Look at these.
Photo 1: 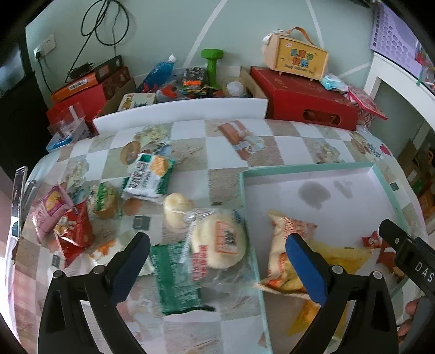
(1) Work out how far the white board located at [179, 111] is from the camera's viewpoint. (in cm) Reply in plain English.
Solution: I'd say 31 cm.
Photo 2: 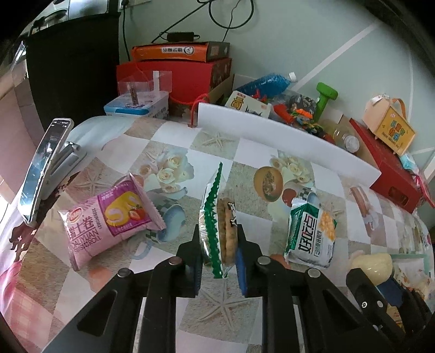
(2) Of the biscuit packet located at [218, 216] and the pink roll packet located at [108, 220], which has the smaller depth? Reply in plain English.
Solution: The biscuit packet is closer.
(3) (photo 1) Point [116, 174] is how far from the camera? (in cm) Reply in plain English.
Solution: Point [116, 174] sits about 24 cm away.
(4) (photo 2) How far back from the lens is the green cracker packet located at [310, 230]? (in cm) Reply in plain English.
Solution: Roughly 14 cm.
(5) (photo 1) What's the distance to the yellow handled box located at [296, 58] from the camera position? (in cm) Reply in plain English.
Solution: Roughly 37 cm from the viewpoint.
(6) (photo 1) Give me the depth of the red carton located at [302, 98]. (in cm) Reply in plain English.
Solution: Depth: 35 cm.
